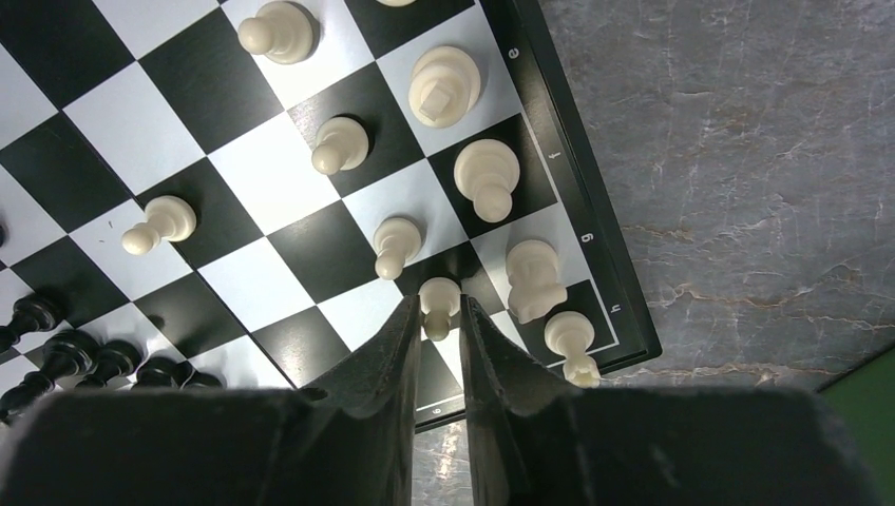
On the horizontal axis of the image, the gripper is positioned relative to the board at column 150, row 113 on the right.
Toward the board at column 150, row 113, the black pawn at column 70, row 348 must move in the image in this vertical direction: up.
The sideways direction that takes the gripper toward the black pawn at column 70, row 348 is left.
